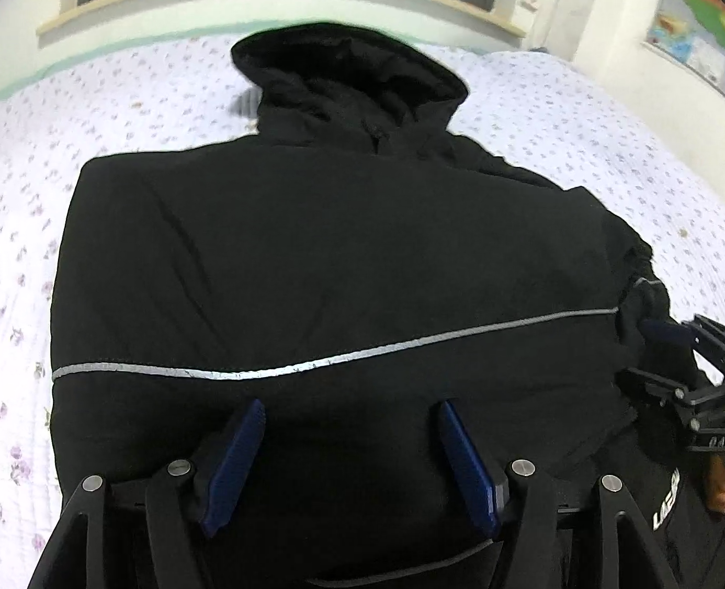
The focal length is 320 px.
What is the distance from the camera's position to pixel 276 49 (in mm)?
266

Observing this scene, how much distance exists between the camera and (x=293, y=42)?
0.269 meters

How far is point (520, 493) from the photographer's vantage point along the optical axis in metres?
0.062

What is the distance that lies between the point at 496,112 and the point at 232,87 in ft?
1.447

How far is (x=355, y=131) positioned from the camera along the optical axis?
254 millimetres

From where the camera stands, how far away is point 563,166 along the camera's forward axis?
1.377 ft

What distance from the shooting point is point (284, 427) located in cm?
10.8

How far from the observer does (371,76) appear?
329 mm

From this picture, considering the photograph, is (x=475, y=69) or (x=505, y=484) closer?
(x=505, y=484)

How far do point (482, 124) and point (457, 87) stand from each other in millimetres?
131

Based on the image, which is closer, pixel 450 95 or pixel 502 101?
pixel 450 95

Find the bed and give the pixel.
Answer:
(1, 253)

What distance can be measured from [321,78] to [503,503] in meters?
0.415

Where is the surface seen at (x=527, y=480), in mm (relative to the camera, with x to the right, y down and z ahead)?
(43, 47, 65)

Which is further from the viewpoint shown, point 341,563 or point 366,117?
point 366,117

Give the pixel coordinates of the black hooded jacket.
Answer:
[331, 253]

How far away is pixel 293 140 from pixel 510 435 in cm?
24.2

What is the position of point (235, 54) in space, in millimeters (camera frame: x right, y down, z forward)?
(-122, -242, 238)

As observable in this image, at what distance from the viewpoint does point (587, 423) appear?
0.140 metres
